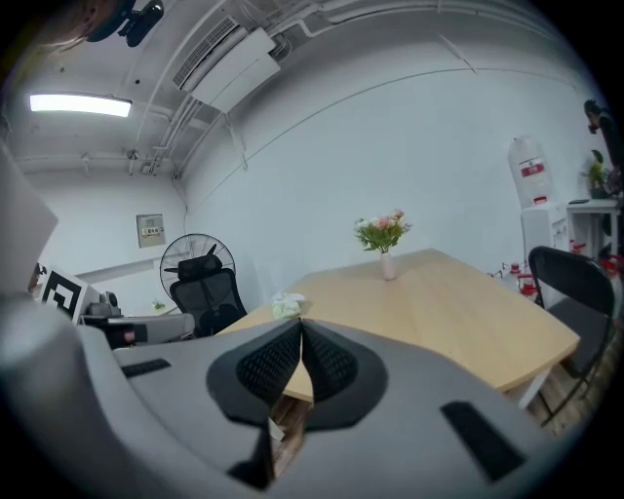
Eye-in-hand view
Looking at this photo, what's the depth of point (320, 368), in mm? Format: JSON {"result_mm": 83}
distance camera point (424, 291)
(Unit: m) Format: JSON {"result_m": 0.399}
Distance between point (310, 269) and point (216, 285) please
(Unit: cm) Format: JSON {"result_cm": 78.5}
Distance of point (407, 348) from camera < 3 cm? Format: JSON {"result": false}
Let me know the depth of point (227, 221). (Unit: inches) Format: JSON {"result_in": 67.0}
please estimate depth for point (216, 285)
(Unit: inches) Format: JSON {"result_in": 41.2}
